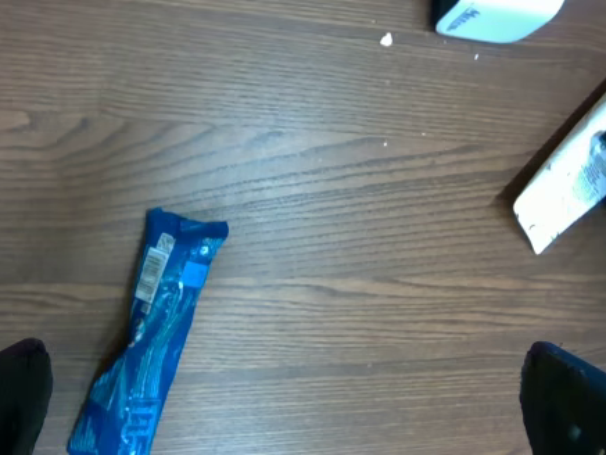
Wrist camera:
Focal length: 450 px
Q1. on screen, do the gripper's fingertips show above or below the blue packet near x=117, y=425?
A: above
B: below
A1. A

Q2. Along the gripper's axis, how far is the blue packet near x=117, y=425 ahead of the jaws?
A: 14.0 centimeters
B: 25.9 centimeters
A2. A

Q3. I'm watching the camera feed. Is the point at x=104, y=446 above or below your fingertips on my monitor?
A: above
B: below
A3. B

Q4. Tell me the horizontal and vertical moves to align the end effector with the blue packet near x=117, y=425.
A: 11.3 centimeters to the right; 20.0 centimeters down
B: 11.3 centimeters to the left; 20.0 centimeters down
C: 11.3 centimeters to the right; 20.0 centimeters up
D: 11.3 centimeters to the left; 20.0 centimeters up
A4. B

